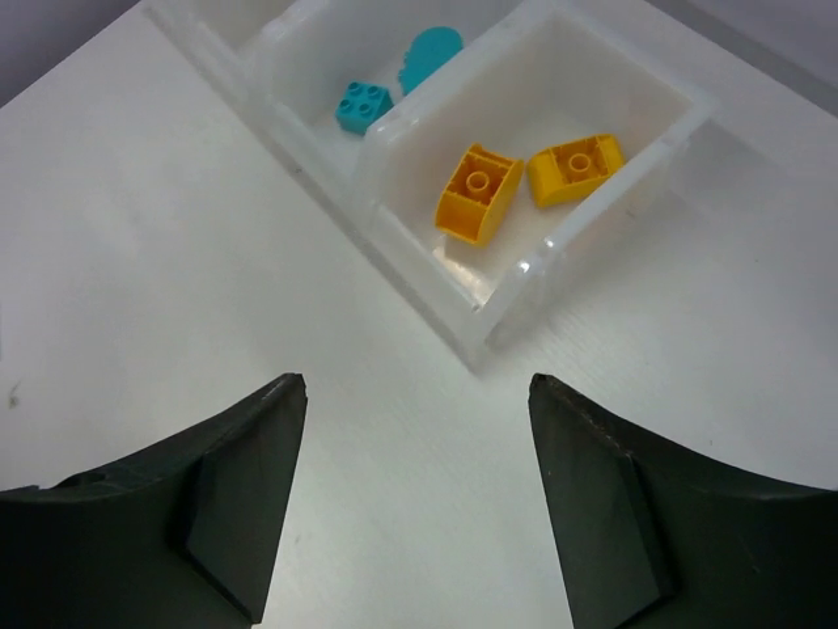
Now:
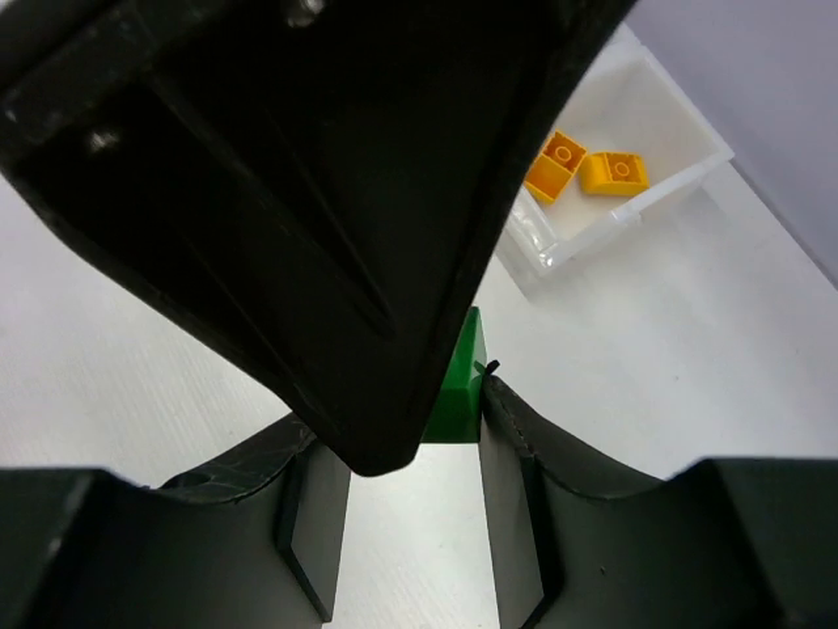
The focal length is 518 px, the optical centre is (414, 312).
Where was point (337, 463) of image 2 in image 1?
on the gripper
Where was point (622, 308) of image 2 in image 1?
[611, 354]
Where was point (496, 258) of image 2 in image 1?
[430, 331]
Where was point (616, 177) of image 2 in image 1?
[571, 177]
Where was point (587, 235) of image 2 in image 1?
[498, 297]
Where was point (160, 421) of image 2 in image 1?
hidden
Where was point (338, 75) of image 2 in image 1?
out of view
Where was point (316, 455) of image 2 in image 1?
on the gripper
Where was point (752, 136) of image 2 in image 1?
[805, 28]
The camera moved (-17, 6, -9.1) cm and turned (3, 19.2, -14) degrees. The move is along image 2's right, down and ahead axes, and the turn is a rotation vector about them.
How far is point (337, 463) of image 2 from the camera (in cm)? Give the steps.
Same point in image 1: it moves with the camera, so can't triangulate
Depth ≈ 11.7 cm
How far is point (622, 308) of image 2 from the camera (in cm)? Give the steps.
Same point in image 1: (611, 354)
Lens distortion: small
Without the rotation = (611, 354) rotated by (-3, -19.2, 14) degrees = (413, 401)
Parallax in x = 413 − 622 = -209 px
Pixels from centre = 413 − 414 = -1 px
Depth = (focal length × move right − pixels from centre × move ahead) / parallax = (518 × (-17) − (-1) × (-9.1)) / (-209) = (-8806 − 9.1) / (-209) = -8815.1 / (-209) = 42.2 cm
